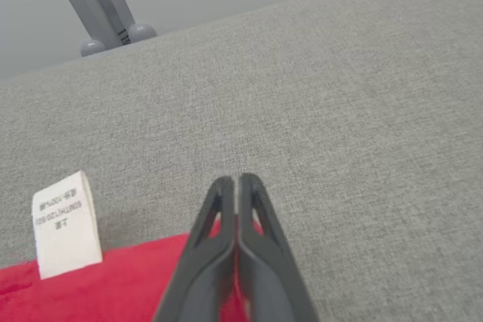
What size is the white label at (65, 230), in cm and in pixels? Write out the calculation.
Real size ≈ 3.1 cm
Edge pixels: (57, 182), (72, 271)
Size in the image = √((72 − 57)² + (271 − 182)²) = 90 px
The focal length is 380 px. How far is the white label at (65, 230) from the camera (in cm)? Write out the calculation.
Distance from the camera = focal length × real size ÷ size in the image = 380 × 3.1 ÷ 90 = 13.1 cm
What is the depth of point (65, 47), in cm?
57.0
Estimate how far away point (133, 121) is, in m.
0.206
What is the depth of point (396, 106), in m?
0.173
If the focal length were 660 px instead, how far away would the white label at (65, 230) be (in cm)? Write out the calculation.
Distance from the camera = focal length × real size ÷ size in the image = 660 × 3.1 ÷ 90 = 22.7 cm
